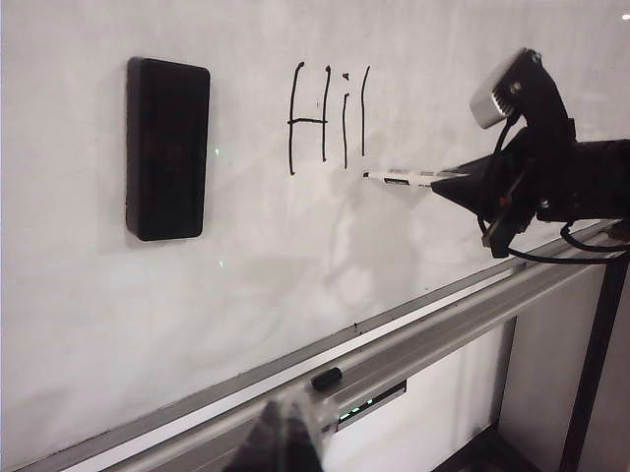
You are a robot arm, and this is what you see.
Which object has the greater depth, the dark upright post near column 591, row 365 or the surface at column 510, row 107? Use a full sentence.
Of the dark upright post near column 591, row 365 and the surface at column 510, row 107, the more distant from the viewpoint is the dark upright post near column 591, row 365.
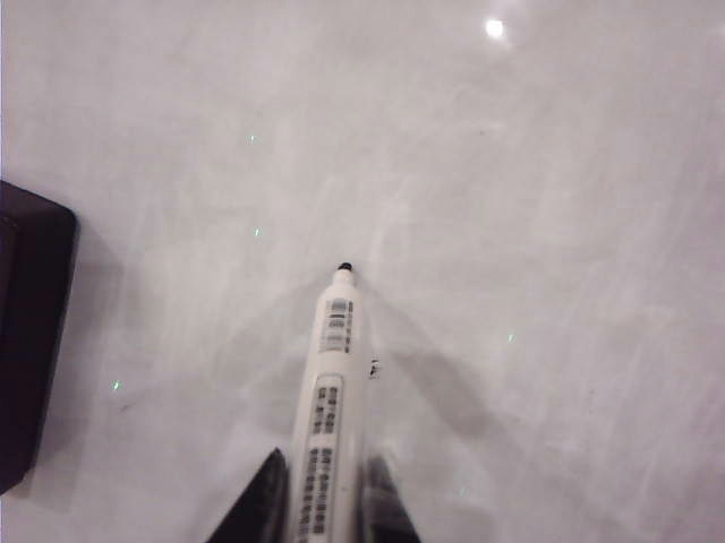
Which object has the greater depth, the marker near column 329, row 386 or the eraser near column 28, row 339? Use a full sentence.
Of the marker near column 329, row 386 and the eraser near column 28, row 339, the more distant from the viewpoint is the eraser.
